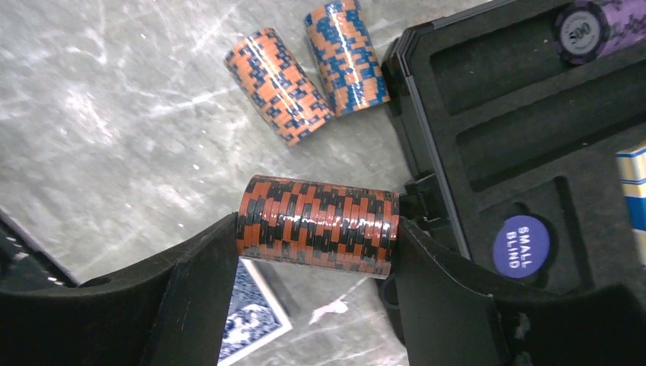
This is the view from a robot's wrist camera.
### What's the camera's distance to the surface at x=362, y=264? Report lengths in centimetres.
Roughly 13.5 cm.

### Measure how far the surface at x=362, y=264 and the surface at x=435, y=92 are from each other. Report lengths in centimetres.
Roughly 12.2 cm.

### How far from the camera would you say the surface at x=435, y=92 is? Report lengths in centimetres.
Roughly 20.2 cm.

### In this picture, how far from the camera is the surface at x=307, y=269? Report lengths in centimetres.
Roughly 25.9 cm.

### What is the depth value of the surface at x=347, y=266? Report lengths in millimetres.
Roughly 137 mm.

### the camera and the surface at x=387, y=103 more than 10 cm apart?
Yep.

